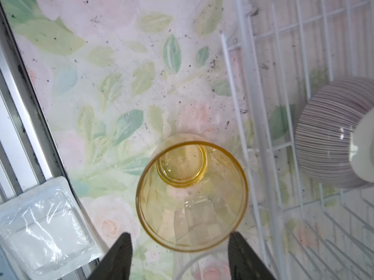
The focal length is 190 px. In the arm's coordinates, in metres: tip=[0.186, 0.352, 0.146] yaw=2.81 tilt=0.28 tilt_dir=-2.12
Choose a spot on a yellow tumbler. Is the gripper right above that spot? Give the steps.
Yellow tumbler: at (191, 196)
Where the gripper would land: (171, 159)
Gap right in the picture ≈ 0.024 m
Gap up in the picture ≈ -0.047 m
Picture right, in the arm's axes = (cos(yaw), sin(yaw)) = (cos(2.81), sin(2.81)) = (-0.946, 0.326)
Picture up, in the arm's axes = (-sin(yaw), cos(yaw)) = (-0.326, -0.946)
Move = gap right × picture right + gap up × picture up = 0.024 × (-0.946, 0.326) + (-0.047) × (-0.326, -0.946) = (-0.007, 0.052) m
Goal = tip + move = (0.186, 0.352) + (-0.007, 0.052) = (0.179, 0.404) m
Length of the move = √((-0.007)² + 0.052²) = 0.052 m
Lined up (within 0.02 m)? 0.052 ≥ 0.02, so no
